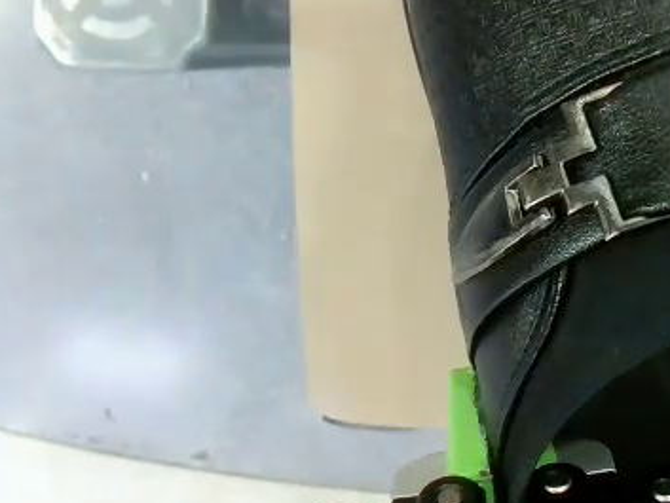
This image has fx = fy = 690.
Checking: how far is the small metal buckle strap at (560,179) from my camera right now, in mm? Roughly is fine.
Approximately 102 millimetres.
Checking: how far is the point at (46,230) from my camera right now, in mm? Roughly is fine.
Approximately 1428 millimetres.
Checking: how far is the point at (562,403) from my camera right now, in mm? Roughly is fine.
Approximately 101 millimetres.
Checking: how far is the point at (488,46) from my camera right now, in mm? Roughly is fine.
Approximately 116 millimetres.
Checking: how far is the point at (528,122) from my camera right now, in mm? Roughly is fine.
Approximately 108 millimetres.
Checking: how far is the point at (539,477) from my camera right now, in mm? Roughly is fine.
Approximately 113 millimetres.
